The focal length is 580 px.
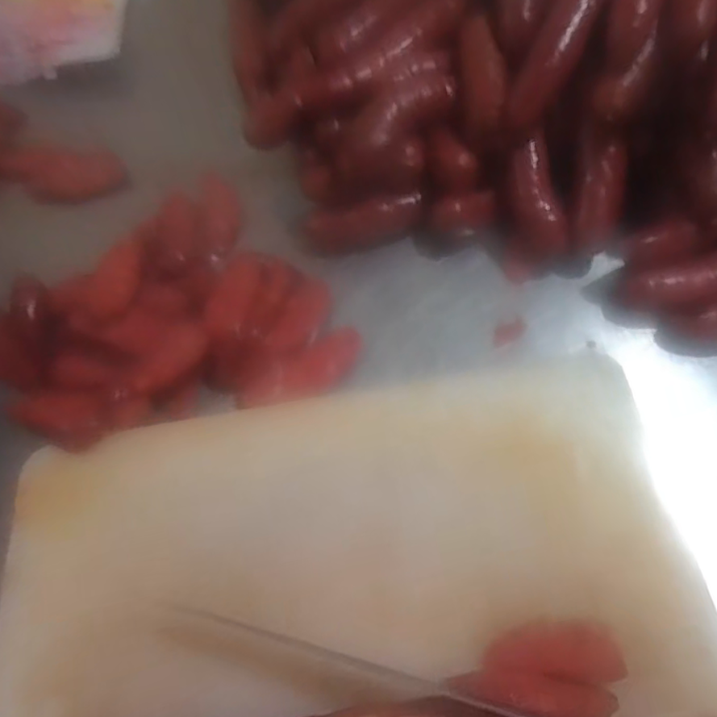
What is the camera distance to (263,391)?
45.8cm

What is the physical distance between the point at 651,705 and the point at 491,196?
383 millimetres

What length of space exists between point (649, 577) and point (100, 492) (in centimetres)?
37.4

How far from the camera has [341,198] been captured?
1.668 ft

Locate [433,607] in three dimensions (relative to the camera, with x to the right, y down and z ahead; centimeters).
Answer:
(4.8, 15.6, 35.3)

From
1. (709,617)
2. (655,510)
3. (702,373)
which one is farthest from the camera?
(702,373)

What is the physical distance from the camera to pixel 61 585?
0.387 meters

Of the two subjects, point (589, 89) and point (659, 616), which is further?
point (589, 89)

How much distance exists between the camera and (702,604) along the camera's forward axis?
0.332 metres

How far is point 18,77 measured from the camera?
2.211ft

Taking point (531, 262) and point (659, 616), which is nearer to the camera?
point (659, 616)

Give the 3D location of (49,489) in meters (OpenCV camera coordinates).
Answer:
(-0.212, 0.092, 0.428)

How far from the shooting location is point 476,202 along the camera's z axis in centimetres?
49.0

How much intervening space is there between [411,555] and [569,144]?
34.3cm

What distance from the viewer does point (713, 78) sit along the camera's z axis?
40.6cm

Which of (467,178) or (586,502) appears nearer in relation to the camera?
(586,502)

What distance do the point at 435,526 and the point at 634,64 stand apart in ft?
1.217

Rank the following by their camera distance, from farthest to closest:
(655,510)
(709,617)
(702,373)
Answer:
(702,373)
(655,510)
(709,617)

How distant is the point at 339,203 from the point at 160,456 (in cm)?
25.1

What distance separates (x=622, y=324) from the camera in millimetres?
459

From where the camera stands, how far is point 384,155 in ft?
1.613

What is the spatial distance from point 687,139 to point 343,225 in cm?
28.5

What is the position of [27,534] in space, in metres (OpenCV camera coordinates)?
(-0.220, 0.120, 0.414)
